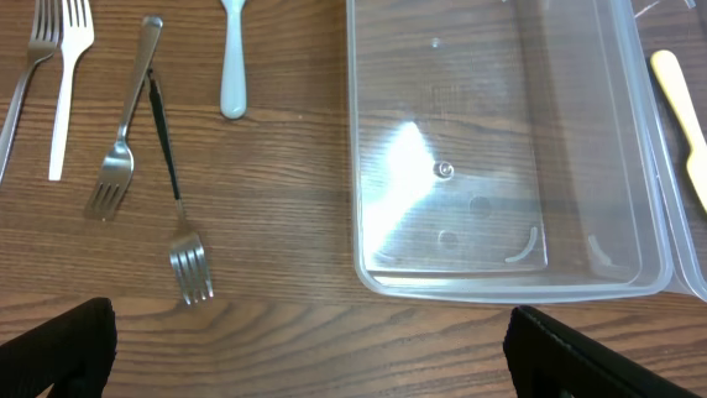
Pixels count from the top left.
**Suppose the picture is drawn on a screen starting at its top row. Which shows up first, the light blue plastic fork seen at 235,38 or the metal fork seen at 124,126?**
The light blue plastic fork

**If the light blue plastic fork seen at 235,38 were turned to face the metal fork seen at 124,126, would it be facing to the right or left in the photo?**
Left

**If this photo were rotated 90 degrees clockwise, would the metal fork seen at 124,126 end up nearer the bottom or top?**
Top

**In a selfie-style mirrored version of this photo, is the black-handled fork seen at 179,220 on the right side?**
Yes

